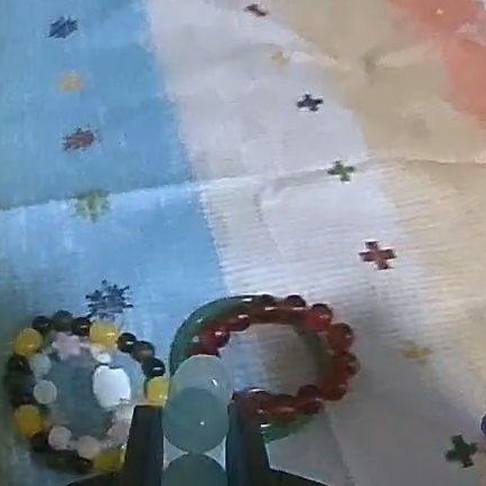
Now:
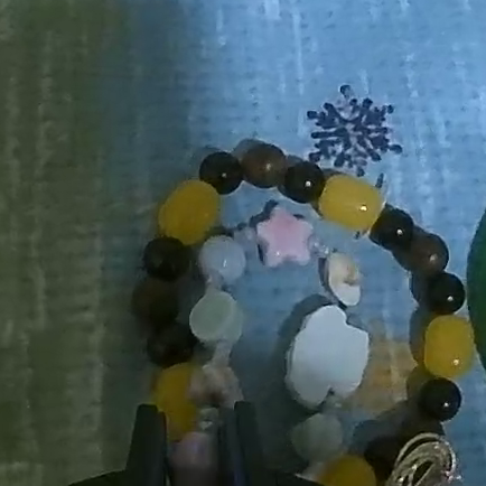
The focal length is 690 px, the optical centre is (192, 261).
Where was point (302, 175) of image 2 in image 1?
[81, 323]
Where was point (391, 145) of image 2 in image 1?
[127, 304]
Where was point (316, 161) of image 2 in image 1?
[89, 317]
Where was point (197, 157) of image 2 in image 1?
[31, 318]
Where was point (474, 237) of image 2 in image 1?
[172, 341]
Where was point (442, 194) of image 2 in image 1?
[155, 323]
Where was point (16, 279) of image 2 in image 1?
out of view
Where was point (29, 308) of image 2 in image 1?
out of view
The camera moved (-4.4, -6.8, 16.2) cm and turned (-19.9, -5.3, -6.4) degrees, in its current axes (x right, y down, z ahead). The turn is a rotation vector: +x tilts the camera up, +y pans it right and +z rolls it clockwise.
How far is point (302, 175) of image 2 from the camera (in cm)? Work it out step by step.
In image 1: (81, 323)
Lens distortion: small
Without the rotation = (81, 323) rotated by (19.9, 5.3, 6.4) degrees = (151, 70)
Parallax in x = 151 - 302 = -151 px
Pixels from centre = 151 - 192 = -41 px
Depth = (focal length * move right - pixels from centre * move ahead) / parallax = (690 * (-4.4) - (-41) * 16.2) / (-151) = (-3036 - (-664.2)) / (-151) = -2371.8 / (-151) = 15.7 cm
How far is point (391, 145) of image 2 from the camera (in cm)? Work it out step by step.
In image 1: (127, 304)
Lens distortion: too large to triangulate
Depth: about 16.0 cm
